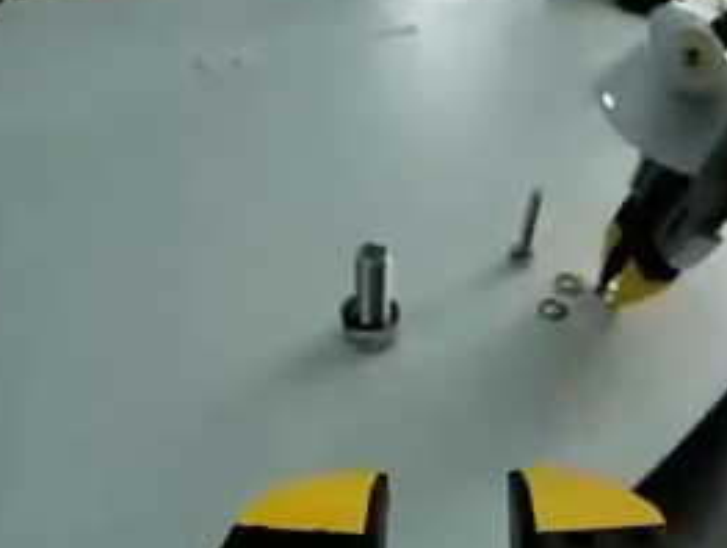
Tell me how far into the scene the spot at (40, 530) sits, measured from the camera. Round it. about 26 centimetres
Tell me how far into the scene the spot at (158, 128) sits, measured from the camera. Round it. about 54 centimetres
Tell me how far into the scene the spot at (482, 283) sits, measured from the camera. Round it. about 40 centimetres
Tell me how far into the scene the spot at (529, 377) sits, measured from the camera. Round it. about 34 centimetres
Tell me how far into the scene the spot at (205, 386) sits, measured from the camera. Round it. about 34 centimetres
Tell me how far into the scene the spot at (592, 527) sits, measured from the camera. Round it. about 9 centimetres
